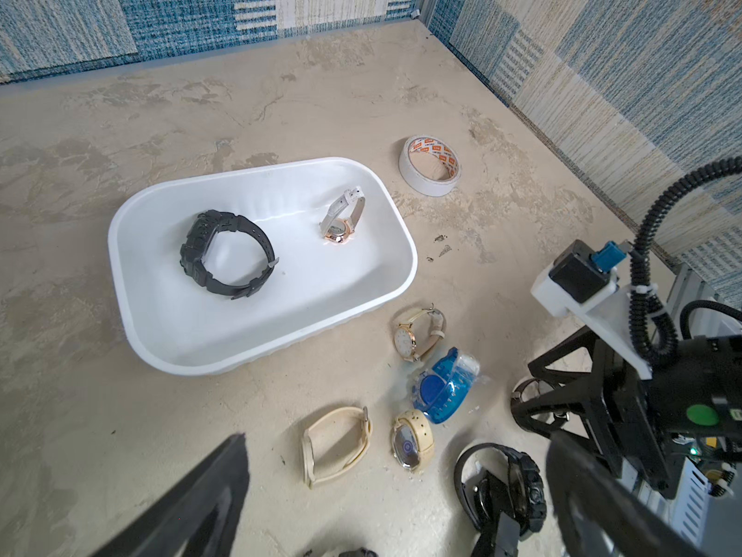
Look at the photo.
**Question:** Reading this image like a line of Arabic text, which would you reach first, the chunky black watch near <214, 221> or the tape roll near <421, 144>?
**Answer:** the tape roll

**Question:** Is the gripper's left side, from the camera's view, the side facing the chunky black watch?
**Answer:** yes

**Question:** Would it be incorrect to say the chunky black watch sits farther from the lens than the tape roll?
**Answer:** yes

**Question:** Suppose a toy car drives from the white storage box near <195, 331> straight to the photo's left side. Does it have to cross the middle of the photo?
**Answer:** no

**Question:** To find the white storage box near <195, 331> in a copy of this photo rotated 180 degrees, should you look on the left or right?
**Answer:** right

